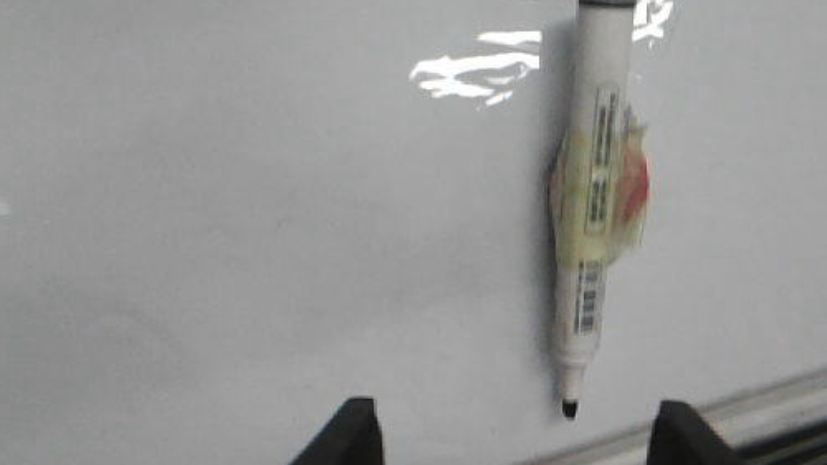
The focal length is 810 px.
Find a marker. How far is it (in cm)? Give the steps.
Position in the image: (587, 167)
Edges: (551, 191), (616, 198)
Span in the image = sqrt((616 - 551)^2 + (198 - 191)^2) = 65 px
True span ≈ 1.9 cm
Depth = focal length * true span / span in the image = 810 * 1.9 / 65 = 23.7 cm
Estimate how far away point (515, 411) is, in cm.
26.3
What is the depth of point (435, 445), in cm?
26.2
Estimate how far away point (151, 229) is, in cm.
23.0
